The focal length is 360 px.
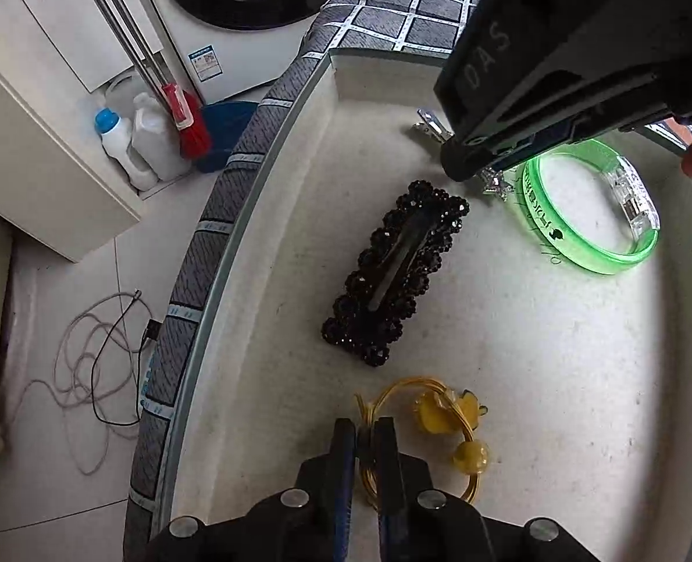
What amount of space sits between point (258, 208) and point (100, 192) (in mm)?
841

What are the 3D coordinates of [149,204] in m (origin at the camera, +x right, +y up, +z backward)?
(-0.553, 0.233, -0.896)

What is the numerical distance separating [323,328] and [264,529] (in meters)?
0.083

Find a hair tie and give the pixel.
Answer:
(430, 439)

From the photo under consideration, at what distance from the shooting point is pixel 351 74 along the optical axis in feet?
0.565

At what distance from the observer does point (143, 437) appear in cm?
12.8

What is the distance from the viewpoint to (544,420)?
0.117 metres

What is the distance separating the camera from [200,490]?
0.111 m

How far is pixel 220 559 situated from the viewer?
0.054m

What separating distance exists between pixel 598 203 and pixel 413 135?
10.2 centimetres

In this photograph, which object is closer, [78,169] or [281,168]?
[281,168]

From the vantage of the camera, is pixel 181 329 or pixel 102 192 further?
pixel 102 192

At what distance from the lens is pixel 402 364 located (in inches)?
5.16

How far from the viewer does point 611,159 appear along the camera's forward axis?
150mm

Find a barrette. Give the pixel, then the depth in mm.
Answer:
[397, 271], 137 mm

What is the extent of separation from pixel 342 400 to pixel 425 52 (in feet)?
0.753

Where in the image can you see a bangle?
(589, 205)

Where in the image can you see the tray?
(509, 318)

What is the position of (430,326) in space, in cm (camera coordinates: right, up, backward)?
(3.3, -1.7, -13.5)

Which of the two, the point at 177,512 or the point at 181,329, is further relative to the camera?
the point at 181,329

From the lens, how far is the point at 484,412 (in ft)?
0.393
